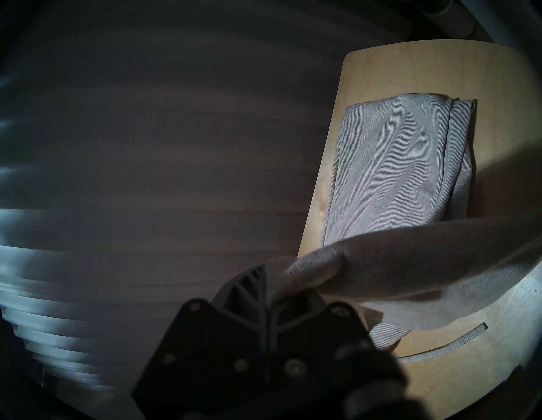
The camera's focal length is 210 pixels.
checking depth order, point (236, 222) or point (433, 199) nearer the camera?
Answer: point (433, 199)
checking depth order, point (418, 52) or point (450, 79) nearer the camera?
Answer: point (450, 79)
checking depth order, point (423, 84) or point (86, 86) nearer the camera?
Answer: point (423, 84)
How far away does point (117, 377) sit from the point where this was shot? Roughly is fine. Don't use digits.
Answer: one thousand four hundred forty-two millimetres
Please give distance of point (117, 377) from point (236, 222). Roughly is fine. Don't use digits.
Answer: one thousand nine hundred nine millimetres
